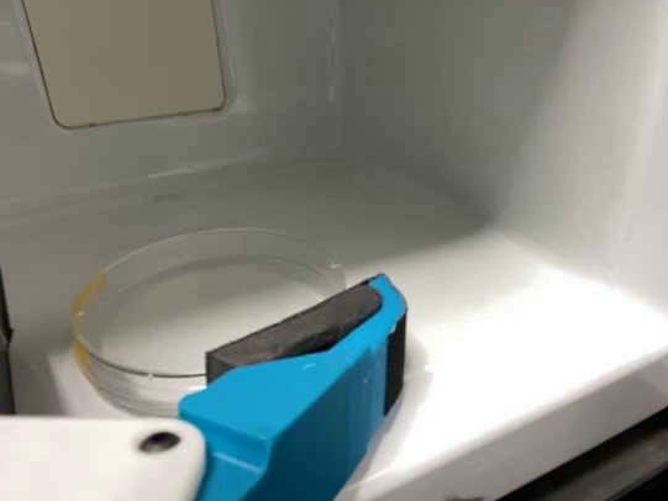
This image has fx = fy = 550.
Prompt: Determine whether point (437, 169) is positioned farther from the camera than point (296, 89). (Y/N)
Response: N

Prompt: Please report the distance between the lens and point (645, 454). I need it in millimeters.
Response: about 215 millimeters

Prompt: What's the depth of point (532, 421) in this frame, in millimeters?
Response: about 176 millimeters

